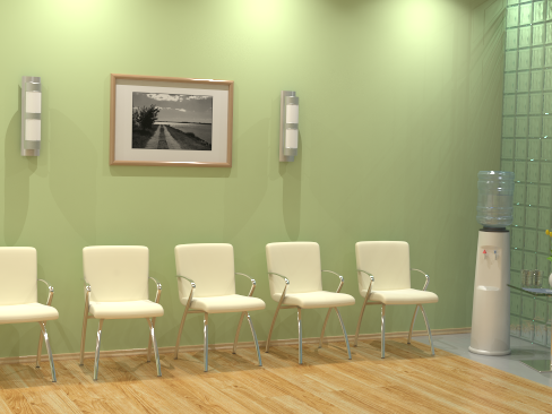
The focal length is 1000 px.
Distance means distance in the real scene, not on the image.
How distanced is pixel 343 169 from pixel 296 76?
0.89 m

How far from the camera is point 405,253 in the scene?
8544 millimetres

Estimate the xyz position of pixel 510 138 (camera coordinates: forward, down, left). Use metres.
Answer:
(9.04, -0.62, -2.13)

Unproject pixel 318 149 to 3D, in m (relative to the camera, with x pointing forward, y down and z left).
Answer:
(8.43, -0.48, -0.36)

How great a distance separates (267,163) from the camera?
8.26 meters

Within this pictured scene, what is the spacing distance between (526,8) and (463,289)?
2584 millimetres

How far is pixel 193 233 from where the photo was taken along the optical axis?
26.4 ft

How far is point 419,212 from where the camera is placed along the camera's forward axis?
29.1 feet

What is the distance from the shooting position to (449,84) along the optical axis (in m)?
8.92

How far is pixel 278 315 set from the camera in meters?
8.38

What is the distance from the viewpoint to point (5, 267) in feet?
23.9

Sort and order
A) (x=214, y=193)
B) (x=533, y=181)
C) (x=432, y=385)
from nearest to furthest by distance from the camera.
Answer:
1. (x=432, y=385)
2. (x=214, y=193)
3. (x=533, y=181)

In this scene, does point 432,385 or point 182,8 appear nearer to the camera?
point 432,385

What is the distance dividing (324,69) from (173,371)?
2.82m

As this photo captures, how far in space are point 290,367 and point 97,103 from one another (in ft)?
8.09

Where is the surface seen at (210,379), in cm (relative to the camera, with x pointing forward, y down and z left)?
(712, 122, 46)

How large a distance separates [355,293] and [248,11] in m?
2.56

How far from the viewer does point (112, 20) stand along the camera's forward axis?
767 centimetres

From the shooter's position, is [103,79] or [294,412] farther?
[103,79]

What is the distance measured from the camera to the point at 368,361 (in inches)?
308

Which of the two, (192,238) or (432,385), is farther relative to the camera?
(192,238)

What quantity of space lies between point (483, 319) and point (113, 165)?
10.6 feet

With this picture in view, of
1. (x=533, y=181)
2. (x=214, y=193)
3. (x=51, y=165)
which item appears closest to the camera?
(x=51, y=165)
